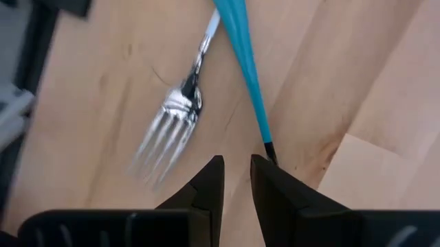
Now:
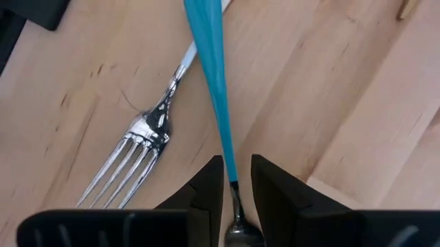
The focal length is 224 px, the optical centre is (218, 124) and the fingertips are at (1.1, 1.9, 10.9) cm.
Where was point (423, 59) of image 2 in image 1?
out of view
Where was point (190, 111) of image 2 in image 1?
[219, 81]
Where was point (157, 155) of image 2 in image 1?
[192, 124]
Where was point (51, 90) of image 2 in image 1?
[89, 74]
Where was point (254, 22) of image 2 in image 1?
out of view
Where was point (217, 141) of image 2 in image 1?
[248, 107]
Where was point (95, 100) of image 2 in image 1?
[129, 79]
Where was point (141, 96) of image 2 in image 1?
[172, 71]
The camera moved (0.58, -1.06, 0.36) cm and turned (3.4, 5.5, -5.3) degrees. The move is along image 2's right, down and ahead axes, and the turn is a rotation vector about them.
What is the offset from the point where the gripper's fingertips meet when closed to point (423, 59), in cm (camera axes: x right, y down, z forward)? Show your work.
Match in image 1: out of view, so can't triangulate
Estimated depth ≈ 12.5 cm
Right of the camera ≈ 11.6 cm
Down from the camera ≈ -3.7 cm
From the fingertips = (right, down, depth) − fingertips = (11.6, -3.7, 12.5) − (1.1, 1.9, 10.9) = (10.5, -5.6, 1.6) cm
Would the fingertips close on that exact spot? no
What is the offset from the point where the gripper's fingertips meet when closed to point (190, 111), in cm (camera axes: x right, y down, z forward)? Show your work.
Match in image 1: (219, 81)
Lens distortion: small
Without the rotation = (219, 81) rotated by (-3.4, -5.5, 5.3) degrees = (201, 94)
Shift in y = 94 − 111 = -17 px
Pixels from centre = 94 − 124 = -30 px
Depth = (focal length × move down − pixels from centre × move ahead) ÷ shift = (224 × (-1.06) − (-30) × 0.36) ÷ (-17) = (-237.44 − (-10.8)) ÷ (-17) = -226.64 ÷ (-17) = 13.3 cm
Right of the camera = (x − centre x) × depth ÷ focal length = (190 − 218) × 13.3 ÷ 224 = -1.7 cm
Down from the camera = (y − centre y) × depth ÷ focal length = (111 − 124) × 13.3 ÷ 224 = -0.8 cm
From the fingertips = (right, down, depth) − fingertips = (-1.7, -0.8, 13.3) − (1.1, 1.9, 10.9) = (-2.8, -2.7, 2.4) cm
Would the fingertips close on that exact spot? no
